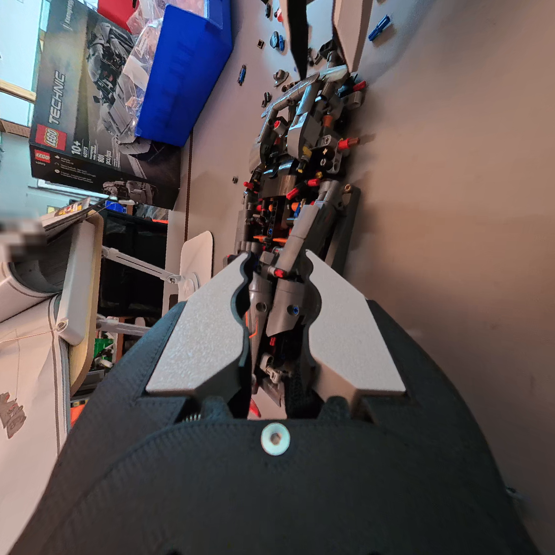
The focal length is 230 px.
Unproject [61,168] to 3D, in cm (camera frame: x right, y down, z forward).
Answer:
(-42.4, -21.4, 45.8)

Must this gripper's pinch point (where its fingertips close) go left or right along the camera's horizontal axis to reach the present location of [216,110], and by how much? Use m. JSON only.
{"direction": "left", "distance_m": 0.112}

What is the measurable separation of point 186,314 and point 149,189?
57.8 cm

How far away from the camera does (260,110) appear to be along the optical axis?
0.306 m

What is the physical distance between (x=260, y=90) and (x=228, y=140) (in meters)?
0.091

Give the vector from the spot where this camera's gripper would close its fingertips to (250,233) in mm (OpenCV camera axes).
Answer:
(-25, -25, 64)

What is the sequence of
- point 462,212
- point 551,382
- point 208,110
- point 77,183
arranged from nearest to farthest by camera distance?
point 551,382
point 462,212
point 208,110
point 77,183

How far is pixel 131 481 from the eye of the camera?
0.142 ft

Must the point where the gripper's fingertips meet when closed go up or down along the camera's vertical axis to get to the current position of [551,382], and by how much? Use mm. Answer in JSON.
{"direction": "down", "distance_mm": 61}

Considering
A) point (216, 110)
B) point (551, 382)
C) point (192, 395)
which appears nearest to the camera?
point (192, 395)

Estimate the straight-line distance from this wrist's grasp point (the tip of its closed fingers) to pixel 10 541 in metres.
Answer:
0.290

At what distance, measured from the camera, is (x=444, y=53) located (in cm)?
14.2

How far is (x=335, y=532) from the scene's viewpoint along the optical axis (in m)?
0.038

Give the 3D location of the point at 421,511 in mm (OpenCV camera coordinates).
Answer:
(25, 40, 40)

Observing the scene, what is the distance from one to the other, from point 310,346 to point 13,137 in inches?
313.43

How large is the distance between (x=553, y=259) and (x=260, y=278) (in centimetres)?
15.1

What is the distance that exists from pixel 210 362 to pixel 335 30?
0.629ft

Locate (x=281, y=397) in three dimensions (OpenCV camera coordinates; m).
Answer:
(0.003, 0.092, 0.179)

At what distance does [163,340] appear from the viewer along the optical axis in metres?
0.076

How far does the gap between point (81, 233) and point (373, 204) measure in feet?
1.321

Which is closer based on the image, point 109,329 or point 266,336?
point 266,336

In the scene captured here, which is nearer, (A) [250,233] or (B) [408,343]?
(B) [408,343]

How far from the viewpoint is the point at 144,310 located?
1029mm

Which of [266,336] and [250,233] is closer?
[266,336]

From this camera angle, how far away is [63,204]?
16.273 ft

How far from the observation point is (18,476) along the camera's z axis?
19.2 cm

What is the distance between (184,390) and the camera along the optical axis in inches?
2.46
